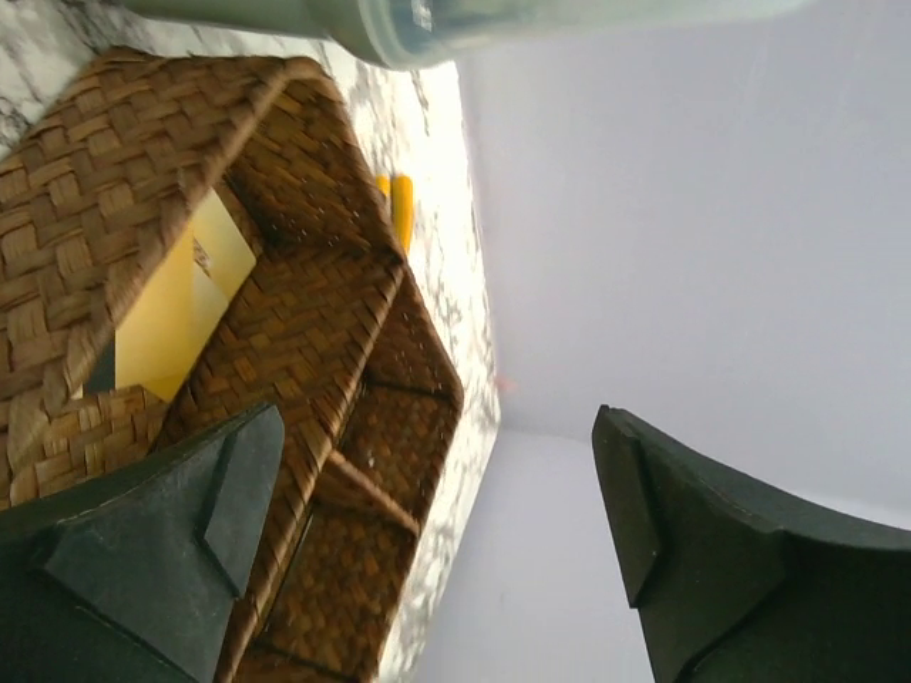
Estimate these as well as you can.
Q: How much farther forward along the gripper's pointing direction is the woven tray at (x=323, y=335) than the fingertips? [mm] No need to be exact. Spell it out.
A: seventy-nine millimetres
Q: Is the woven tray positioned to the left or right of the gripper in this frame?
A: left
